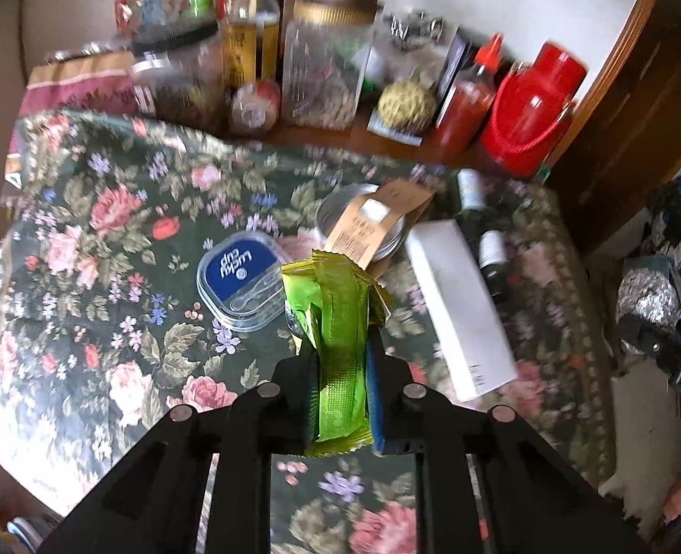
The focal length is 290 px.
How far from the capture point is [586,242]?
3.937 ft

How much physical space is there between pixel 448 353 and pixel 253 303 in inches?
6.02

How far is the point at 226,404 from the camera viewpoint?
0.572 feet

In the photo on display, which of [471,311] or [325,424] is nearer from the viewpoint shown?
[325,424]

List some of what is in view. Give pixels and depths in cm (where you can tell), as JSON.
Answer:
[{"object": "blue-lidded clear box", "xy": [244, 278]}, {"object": "green wrapper", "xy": [339, 336], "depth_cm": 10.3}, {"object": "white carton", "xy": [460, 307], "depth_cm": 21.6}, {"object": "floral tablecloth", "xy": [106, 241], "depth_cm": 20.8}]

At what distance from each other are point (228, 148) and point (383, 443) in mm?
250

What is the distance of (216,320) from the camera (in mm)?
199

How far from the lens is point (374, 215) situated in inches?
8.22

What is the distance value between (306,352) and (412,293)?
0.495 feet

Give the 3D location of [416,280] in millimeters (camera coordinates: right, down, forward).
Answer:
(64, 3, 238)

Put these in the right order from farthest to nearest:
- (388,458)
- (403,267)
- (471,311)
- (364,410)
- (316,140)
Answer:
1. (316,140)
2. (403,267)
3. (471,311)
4. (388,458)
5. (364,410)

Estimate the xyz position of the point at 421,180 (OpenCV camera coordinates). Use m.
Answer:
(0.085, -0.100, 0.284)

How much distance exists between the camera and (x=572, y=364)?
220mm

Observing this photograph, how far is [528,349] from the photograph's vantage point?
0.729 ft

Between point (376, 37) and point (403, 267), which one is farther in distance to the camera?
point (376, 37)

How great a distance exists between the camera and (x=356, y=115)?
340 mm

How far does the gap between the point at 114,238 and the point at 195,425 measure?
240 millimetres

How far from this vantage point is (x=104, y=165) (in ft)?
0.686
